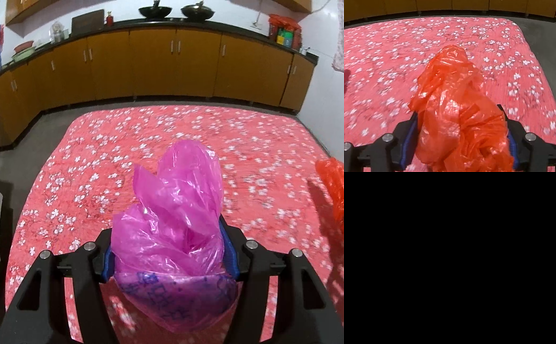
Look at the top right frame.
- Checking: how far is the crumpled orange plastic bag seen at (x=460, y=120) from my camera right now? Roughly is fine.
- 8cm
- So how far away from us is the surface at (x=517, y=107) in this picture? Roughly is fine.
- 17cm
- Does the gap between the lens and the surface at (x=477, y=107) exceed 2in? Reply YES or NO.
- YES
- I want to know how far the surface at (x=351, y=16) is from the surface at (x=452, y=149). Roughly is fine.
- 210cm
